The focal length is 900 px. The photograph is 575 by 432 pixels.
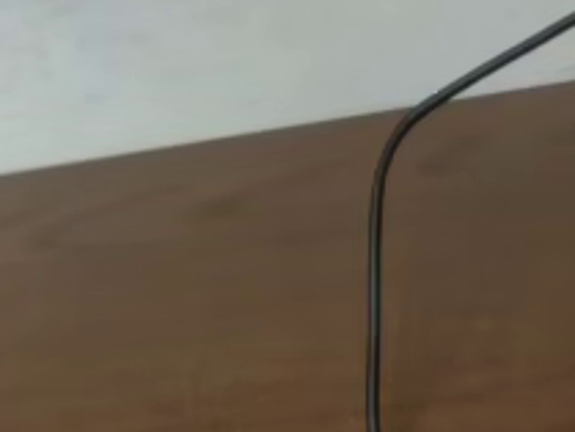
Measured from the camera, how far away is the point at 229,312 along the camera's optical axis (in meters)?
0.45

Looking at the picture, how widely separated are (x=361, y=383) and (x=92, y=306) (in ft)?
0.57

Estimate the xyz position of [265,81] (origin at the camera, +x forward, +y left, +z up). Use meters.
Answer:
(0.622, 0.012, 0.092)

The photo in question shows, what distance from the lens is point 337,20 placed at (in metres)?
0.60

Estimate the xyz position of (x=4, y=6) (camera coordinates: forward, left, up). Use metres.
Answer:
(0.614, 0.179, 0.135)

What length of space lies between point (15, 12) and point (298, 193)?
22.8 centimetres

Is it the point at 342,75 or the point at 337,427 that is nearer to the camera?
the point at 337,427

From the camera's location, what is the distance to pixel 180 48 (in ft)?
2.02

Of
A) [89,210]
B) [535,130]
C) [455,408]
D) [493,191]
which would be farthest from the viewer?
[89,210]

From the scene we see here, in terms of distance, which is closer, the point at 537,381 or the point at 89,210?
the point at 537,381

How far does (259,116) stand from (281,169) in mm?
68

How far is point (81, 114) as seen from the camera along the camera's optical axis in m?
0.65

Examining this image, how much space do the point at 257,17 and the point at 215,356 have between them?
0.864 ft

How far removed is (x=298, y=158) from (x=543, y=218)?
0.19 metres

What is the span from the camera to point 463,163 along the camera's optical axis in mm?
529

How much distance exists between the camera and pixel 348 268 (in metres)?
0.46

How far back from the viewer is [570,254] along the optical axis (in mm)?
422

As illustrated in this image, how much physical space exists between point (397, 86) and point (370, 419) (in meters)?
0.32

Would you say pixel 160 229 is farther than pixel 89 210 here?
No

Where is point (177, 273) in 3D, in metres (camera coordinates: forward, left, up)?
(0.497, 0.057, -0.031)

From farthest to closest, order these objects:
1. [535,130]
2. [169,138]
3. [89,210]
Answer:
[169,138] → [89,210] → [535,130]

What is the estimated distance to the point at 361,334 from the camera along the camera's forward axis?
16.19 inches

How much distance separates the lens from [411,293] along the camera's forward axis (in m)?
0.43
